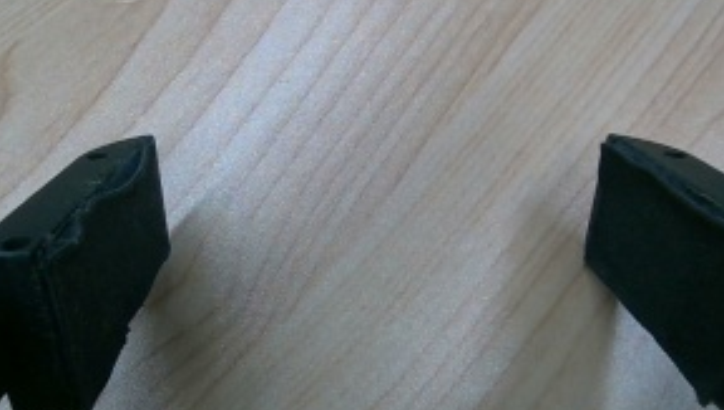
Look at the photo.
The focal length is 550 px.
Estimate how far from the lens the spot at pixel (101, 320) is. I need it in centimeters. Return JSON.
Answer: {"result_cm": 7}
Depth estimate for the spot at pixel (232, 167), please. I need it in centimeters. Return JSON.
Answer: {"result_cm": 11}
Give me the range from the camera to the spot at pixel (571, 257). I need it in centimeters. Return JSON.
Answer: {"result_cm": 10}
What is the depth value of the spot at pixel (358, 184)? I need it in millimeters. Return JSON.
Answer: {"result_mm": 108}
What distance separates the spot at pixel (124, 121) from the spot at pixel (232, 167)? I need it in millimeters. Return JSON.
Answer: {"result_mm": 26}
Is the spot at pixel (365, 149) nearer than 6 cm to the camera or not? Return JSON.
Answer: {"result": false}
